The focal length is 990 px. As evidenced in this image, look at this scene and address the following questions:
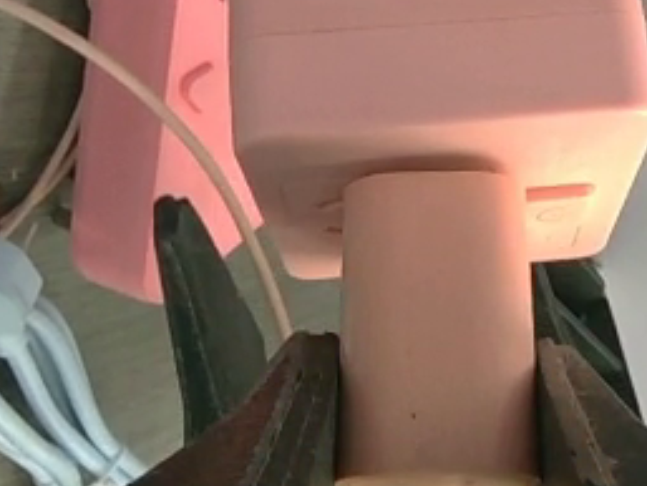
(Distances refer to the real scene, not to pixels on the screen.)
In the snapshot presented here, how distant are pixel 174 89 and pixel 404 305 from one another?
0.169 metres

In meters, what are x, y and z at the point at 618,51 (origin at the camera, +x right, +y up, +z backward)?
(0.039, 0.025, -0.127)

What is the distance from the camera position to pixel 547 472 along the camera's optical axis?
0.107 m

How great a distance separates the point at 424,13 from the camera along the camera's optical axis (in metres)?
0.132

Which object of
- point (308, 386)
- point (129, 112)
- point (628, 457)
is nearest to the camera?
point (628, 457)

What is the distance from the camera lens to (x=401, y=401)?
0.429 feet

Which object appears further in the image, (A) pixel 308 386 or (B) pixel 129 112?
(B) pixel 129 112

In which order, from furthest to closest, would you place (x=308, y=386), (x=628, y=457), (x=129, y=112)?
(x=129, y=112) → (x=308, y=386) → (x=628, y=457)

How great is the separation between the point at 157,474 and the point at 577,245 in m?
0.100

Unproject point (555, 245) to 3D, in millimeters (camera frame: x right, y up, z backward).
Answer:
(40, 0, -168)

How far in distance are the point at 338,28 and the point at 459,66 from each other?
17 mm

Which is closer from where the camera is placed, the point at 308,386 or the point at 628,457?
the point at 628,457

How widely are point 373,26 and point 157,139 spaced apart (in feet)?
0.539

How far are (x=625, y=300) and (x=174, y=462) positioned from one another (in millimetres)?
839

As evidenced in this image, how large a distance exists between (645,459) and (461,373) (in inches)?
1.80

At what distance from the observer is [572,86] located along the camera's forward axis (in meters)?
0.126

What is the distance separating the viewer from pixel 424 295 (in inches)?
5.28

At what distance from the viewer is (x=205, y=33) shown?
29.1cm

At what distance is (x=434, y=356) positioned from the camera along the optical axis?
0.433ft

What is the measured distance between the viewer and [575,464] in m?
0.086

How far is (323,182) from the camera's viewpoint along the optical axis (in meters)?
0.142

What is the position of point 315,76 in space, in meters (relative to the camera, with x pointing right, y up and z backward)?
(-0.001, 0.022, -0.131)
